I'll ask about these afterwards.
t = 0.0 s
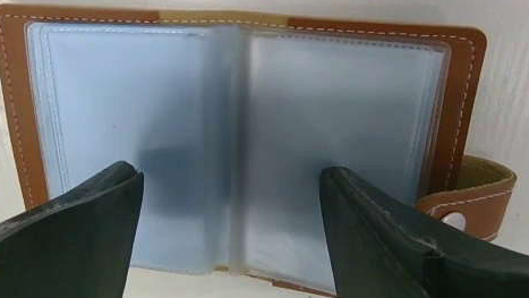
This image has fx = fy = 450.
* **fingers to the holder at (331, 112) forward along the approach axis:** 1.3 cm
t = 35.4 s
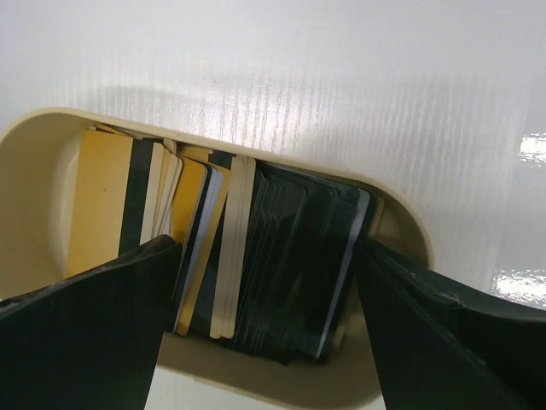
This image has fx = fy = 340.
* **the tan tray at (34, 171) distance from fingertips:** 11.5 cm
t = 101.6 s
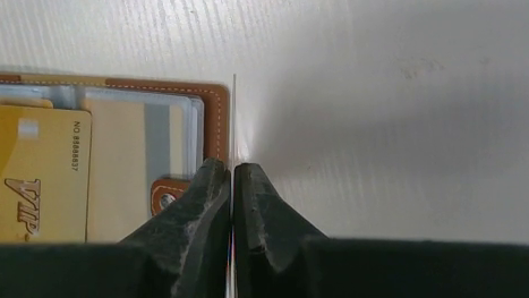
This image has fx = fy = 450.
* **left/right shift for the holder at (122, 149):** Left by 5.2 cm
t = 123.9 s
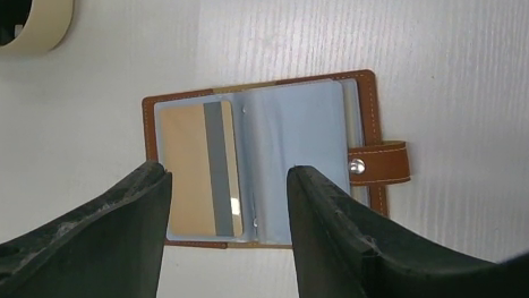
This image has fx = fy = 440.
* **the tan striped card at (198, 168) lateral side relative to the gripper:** Left
